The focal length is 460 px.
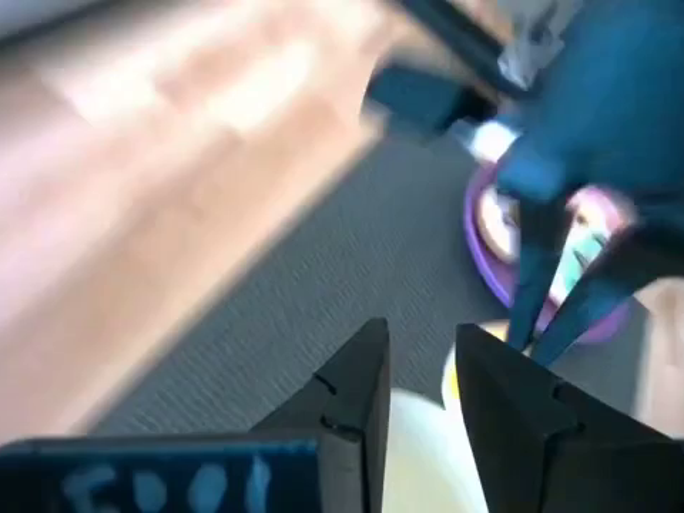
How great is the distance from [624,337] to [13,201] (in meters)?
0.602

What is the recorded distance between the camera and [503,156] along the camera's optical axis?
170 millimetres

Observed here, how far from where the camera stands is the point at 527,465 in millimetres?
68

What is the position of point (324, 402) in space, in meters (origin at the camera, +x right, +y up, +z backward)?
(-0.002, -0.021, -0.067)

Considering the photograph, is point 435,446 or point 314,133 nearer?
point 435,446

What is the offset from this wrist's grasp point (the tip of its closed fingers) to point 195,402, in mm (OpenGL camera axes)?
(-109, -69, -183)

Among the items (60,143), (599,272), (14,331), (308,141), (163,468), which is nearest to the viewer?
(163,468)

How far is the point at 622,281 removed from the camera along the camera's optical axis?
0.509ft

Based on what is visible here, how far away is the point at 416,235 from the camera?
1.496 feet

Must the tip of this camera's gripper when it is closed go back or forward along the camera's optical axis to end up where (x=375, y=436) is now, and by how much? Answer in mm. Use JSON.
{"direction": "back", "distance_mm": 35}

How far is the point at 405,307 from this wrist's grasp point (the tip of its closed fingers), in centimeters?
29.4

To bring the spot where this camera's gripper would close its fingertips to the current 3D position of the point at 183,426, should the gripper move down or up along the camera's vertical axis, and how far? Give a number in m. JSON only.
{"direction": "down", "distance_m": 0.080}

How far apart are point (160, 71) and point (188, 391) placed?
302mm

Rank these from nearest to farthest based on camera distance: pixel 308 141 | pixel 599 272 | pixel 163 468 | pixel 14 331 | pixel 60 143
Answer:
pixel 163 468 → pixel 599 272 → pixel 14 331 → pixel 60 143 → pixel 308 141

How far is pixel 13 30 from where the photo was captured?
0.405 m

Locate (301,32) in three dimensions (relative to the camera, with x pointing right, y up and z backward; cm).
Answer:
(-4.9, 27.9, -58.2)

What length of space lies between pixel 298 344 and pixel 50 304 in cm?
15.5

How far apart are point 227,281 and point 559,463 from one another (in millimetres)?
310

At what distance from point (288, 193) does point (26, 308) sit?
21.1cm

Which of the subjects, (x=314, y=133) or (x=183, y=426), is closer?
(x=183, y=426)

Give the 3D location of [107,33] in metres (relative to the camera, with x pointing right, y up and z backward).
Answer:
(-0.213, 0.204, -0.444)

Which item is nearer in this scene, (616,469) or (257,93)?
(616,469)

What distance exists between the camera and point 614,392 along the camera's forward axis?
1.495ft

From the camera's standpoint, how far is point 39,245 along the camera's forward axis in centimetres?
31.0

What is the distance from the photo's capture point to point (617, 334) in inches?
20.33

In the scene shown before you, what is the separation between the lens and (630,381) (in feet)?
1.559
